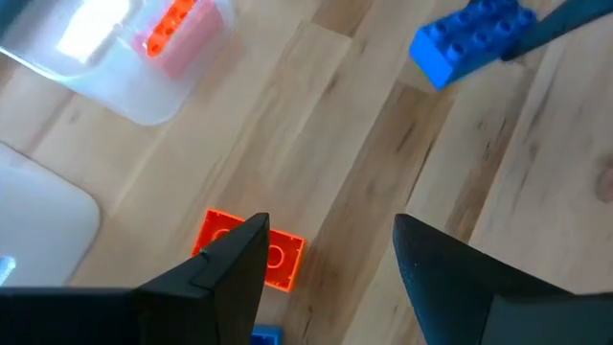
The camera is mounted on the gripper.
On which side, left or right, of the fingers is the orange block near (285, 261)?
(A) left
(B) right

A

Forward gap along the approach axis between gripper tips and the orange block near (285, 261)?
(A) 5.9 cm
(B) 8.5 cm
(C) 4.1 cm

A

